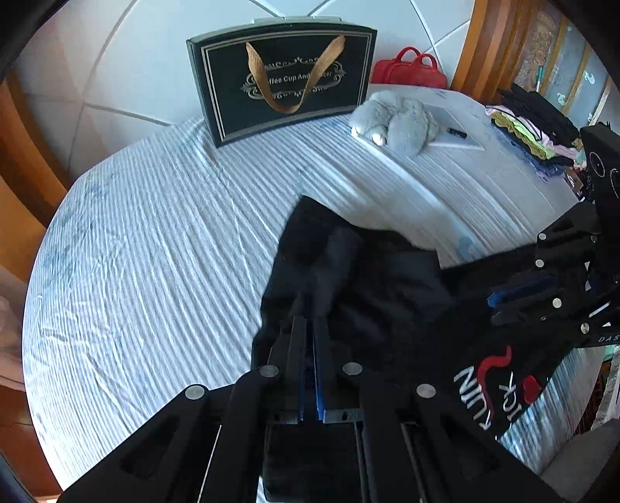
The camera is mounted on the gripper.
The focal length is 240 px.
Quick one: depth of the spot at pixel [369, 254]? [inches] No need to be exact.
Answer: Approximately 9 inches.
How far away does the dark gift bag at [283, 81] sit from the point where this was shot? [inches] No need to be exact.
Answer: Approximately 10 inches.
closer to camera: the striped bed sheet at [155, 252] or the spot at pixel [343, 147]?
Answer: The striped bed sheet at [155, 252].
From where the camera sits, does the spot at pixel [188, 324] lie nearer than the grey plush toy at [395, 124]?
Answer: Yes.
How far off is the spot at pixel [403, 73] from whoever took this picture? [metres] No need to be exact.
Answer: Approximately 0.50 metres.
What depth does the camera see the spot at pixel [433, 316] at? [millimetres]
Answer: Approximately 200 millimetres.
